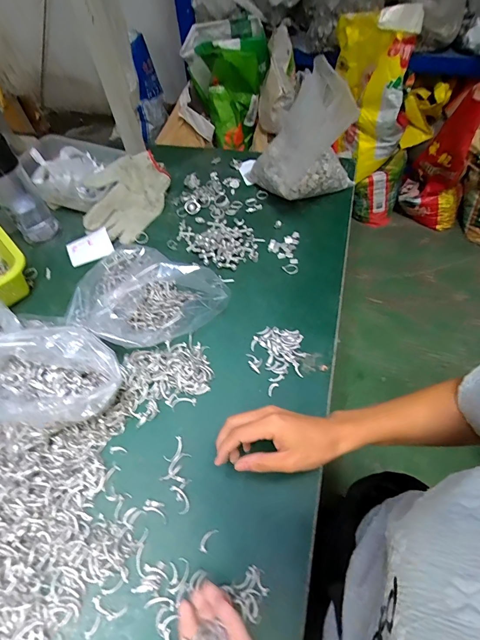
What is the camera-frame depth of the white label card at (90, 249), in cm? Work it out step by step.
Edge pixels: (69, 257), (110, 239)
Real size parallel to the image plane ≈ 8.0 cm
Apparent size = √((110 - 69)² + (257 - 239)²) = 45 px
Focal length ≈ 340 px
Depth = focal length × real size / apparent size = 340 × 8.0 / 45 = 60.4 cm
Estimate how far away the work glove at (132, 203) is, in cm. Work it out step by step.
Edge pixels: (126, 155), (126, 244)
Real size parallel to the image plane ≈ 16.7 cm
Apparent size = 244 - 155 = 89 px
Depth = focal length × real size / apparent size = 340 × 16.7 / 89 = 63.8 cm
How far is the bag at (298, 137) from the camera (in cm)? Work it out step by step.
Edge pixels: (324, 56), (251, 182)
Real size parallel to the image plane ≈ 24.8 cm
Apparent size = √((324 - 251)² + (182 - 56)²) = 146 px
Depth = focal length × real size / apparent size = 340 × 24.8 / 146 = 57.8 cm
